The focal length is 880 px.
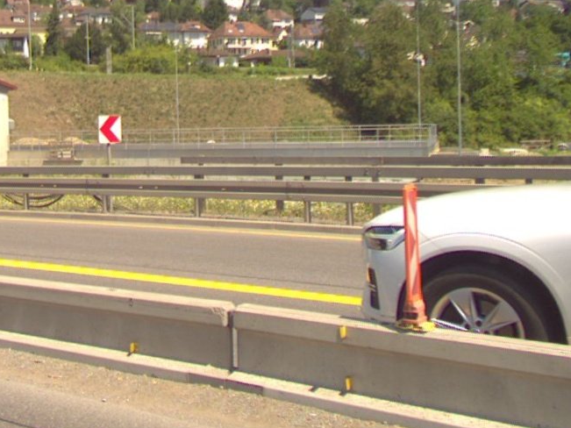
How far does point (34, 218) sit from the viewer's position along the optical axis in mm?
15433

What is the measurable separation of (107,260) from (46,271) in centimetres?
112

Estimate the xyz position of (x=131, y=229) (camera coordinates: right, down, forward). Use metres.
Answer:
(-2.36, 0.26, 13.56)

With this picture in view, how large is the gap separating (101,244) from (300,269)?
3.32m

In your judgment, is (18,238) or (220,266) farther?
(18,238)

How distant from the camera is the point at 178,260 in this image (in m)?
10.3

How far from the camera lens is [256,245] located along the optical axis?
11.6m

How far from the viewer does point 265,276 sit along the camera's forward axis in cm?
924

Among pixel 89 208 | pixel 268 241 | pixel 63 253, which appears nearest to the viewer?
pixel 63 253

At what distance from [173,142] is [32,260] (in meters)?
34.7

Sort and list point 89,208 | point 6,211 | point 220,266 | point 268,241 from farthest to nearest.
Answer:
point 89,208 → point 6,211 → point 268,241 → point 220,266

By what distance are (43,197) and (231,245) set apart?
23.6 ft

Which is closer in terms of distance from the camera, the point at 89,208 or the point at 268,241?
the point at 268,241

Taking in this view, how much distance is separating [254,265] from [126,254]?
1696mm

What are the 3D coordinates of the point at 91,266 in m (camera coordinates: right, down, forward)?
(-2.18, 0.61, 9.92)

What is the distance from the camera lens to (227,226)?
45.5ft

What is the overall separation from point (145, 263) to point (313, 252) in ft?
6.93

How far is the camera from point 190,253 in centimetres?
1089

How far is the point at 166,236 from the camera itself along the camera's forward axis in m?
12.7

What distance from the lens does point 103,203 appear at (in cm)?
1729

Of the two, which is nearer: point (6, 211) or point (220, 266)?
point (220, 266)

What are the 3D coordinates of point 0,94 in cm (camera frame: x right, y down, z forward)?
(-1269, -517, 3793)

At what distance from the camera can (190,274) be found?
9.27 m
